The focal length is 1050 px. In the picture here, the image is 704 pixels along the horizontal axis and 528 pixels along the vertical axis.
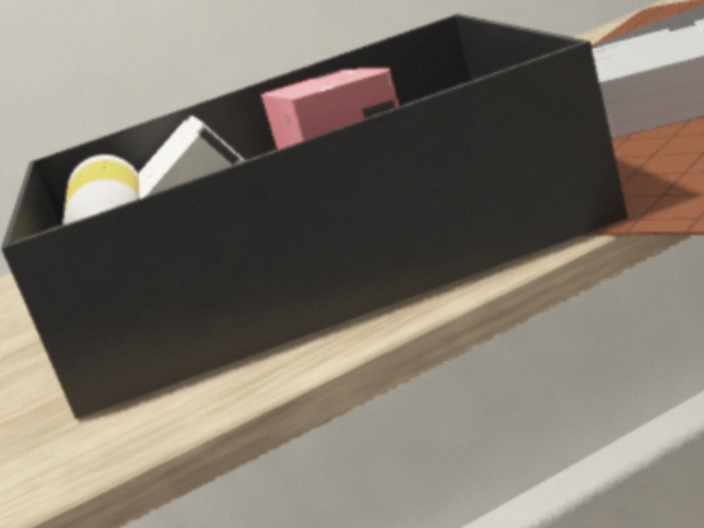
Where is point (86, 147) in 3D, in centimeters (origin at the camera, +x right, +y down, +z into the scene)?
(-21.9, -9.6, 85.8)

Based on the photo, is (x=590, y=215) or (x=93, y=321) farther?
(x=590, y=215)

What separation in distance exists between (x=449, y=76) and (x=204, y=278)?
0.359 meters

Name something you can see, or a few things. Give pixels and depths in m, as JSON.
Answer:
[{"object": "box", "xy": [699, 67], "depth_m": 0.830}]

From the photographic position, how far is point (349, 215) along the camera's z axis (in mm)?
656

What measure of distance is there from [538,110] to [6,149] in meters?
0.705

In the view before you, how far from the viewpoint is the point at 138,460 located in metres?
0.586

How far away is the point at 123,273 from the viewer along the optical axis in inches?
24.97

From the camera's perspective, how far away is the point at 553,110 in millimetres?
666

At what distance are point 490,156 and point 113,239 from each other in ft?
0.783

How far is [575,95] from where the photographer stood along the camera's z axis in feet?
2.186

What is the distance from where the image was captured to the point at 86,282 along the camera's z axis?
631 millimetres

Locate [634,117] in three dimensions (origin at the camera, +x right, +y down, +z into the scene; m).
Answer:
(0.224, -0.116, 0.850)

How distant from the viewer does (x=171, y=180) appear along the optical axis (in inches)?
26.52

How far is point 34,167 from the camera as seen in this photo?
841mm

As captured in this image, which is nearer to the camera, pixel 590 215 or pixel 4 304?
pixel 590 215

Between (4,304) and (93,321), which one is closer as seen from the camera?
(93,321)

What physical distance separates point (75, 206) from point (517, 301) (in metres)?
0.304
